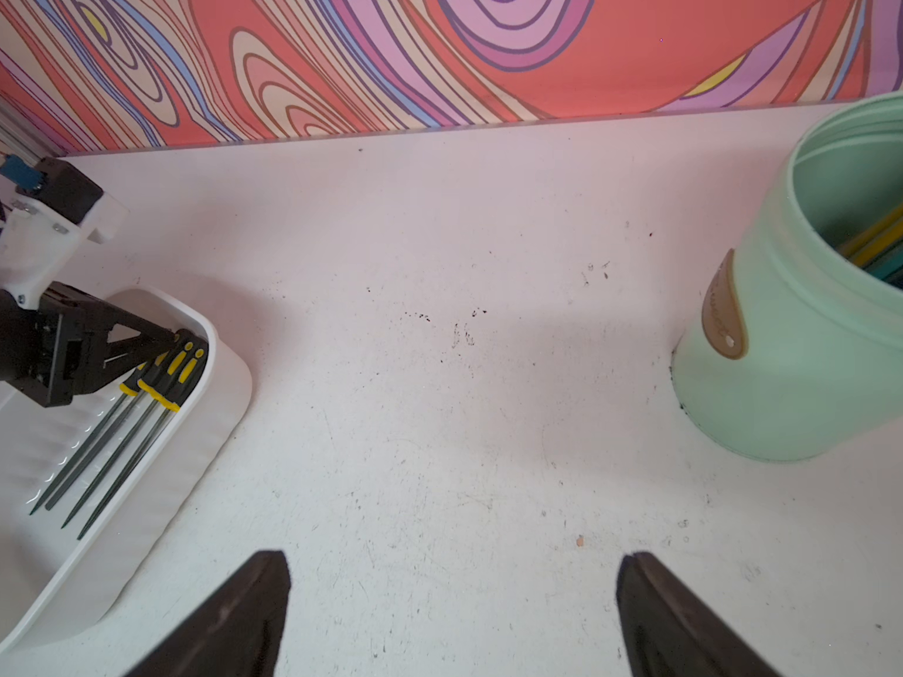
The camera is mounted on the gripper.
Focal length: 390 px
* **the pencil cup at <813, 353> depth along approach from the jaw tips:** 8.4 centimetres
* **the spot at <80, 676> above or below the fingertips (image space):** below
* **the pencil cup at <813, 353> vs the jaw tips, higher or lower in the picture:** higher
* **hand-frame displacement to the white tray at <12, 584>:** 35.2 centimetres to the left, 20.1 centimetres down, 13.3 centimetres forward
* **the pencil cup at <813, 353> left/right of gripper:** right
